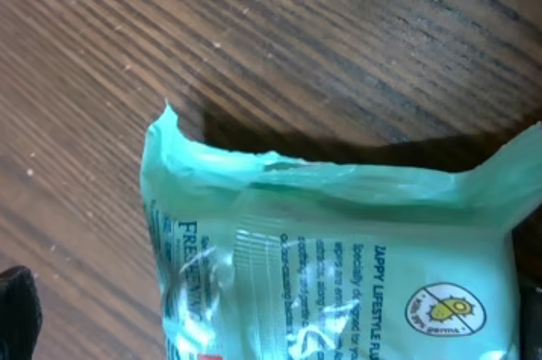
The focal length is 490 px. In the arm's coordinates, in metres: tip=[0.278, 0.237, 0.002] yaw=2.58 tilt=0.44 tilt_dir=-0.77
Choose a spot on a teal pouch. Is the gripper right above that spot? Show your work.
Teal pouch: pixel (339, 286)
Where the gripper would land: (271, 295)
Offset right in the picture ≈ 0.014 m
Offset up in the picture ≈ 0.006 m
Picture right, in the arm's axes = (cos(yaw), sin(yaw)) = (cos(2.58), sin(2.58)) = (-0.846, 0.533)
Picture up, in the arm's axes = (-sin(yaw), cos(yaw)) = (-0.533, -0.846)
Move = offset right × picture right + offset up × picture up = 0.014 × (-0.846, 0.533) + 0.006 × (-0.533, -0.846) = (-0.015, 0.002) m
New position = tip + move = (0.278, 0.237) + (-0.015, 0.002) = (0.263, 0.239) m
Length of the move = √((-0.015)² + 0.002²) = 0.015 m
Lined up (within 0.02 m)? 0.015 < 0.02, so yes
